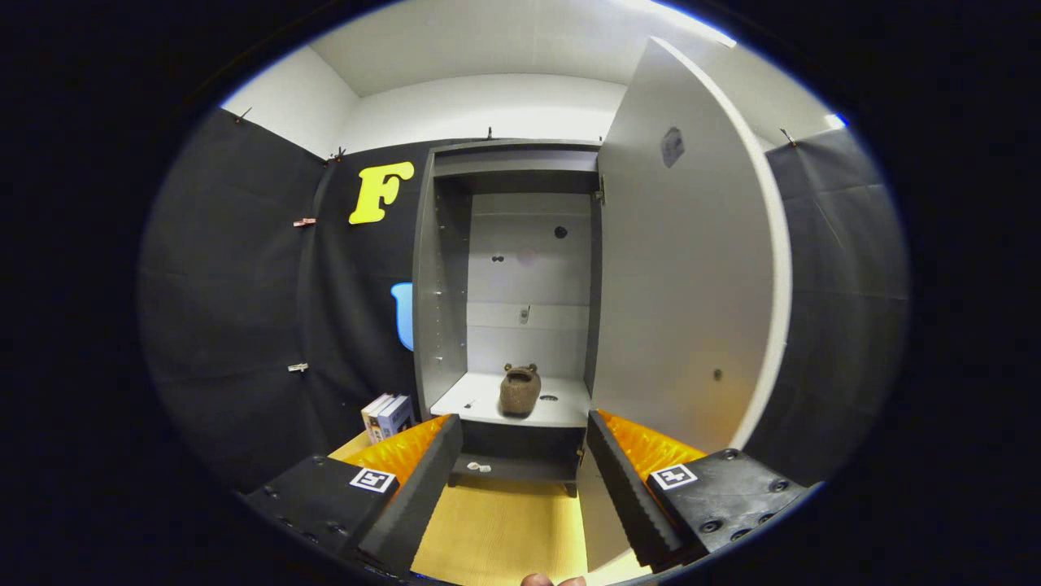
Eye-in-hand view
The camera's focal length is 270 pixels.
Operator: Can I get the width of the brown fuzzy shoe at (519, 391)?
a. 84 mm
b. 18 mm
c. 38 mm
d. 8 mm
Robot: a.
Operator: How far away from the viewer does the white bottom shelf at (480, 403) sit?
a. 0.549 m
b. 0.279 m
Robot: a.
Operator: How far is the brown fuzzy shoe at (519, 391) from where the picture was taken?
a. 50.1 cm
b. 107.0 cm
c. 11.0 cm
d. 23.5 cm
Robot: a.
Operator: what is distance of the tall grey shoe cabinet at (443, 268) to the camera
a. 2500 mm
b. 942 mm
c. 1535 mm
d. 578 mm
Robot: d.
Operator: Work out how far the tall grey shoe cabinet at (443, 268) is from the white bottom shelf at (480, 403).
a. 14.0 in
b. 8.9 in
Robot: a.
